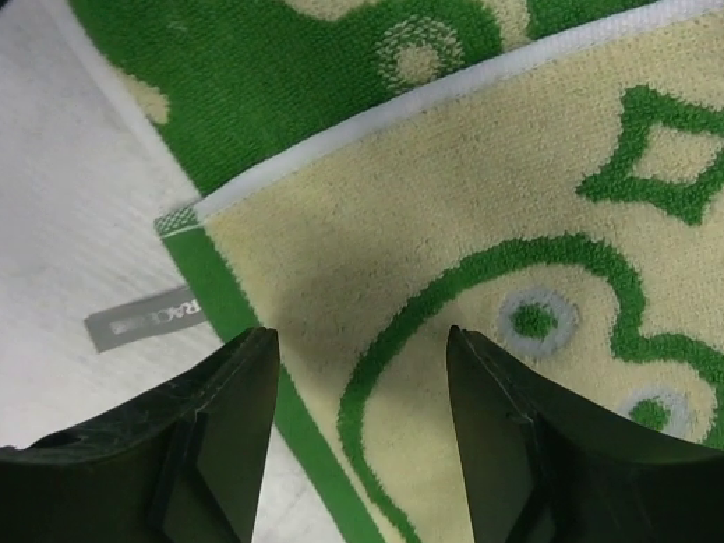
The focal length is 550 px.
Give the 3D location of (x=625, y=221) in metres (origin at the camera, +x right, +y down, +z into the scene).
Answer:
(0.065, -0.012, 0.135)

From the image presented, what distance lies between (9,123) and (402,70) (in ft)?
0.363

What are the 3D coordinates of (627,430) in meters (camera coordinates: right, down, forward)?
(0.038, 0.023, 0.078)

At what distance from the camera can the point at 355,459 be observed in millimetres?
182

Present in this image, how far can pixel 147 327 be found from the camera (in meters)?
0.176

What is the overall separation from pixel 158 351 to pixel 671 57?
0.544ft

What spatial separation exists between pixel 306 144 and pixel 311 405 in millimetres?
83

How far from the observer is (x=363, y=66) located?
0.428 ft

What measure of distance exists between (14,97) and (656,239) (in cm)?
17.4

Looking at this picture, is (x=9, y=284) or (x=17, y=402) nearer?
(x=9, y=284)

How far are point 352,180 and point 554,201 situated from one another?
5.2 cm

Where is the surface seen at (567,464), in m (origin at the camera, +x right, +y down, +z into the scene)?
(0.021, 0.020, 0.056)

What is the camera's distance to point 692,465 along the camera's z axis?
0.041 metres

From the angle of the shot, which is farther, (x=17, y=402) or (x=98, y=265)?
(x=17, y=402)

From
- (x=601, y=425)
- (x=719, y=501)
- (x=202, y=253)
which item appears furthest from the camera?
(x=202, y=253)

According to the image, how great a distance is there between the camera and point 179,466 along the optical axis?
6.5 cm

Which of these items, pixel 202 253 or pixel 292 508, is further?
pixel 292 508

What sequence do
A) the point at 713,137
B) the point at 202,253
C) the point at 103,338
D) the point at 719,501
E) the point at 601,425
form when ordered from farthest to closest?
the point at 103,338, the point at 202,253, the point at 713,137, the point at 601,425, the point at 719,501

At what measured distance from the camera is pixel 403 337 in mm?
158

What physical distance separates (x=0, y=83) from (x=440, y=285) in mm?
131

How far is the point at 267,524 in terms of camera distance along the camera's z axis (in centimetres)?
20.7

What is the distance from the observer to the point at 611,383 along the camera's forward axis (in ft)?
0.503

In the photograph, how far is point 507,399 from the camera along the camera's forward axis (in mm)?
91
